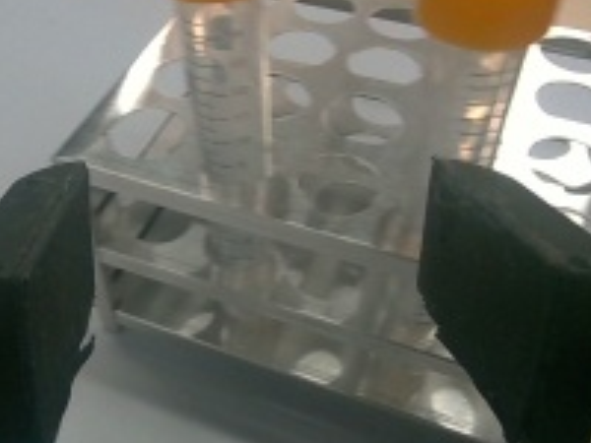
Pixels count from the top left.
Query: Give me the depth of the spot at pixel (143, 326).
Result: around 7.4 in
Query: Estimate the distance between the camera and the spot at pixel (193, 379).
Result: around 7.4 in
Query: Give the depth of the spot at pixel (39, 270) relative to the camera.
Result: around 2.9 in
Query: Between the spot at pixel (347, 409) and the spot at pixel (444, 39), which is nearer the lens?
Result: the spot at pixel (444, 39)
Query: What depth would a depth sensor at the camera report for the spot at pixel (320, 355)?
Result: around 6.8 in
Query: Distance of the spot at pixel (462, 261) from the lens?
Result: around 3.7 in
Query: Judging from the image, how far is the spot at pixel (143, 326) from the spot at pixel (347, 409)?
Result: around 2.5 in
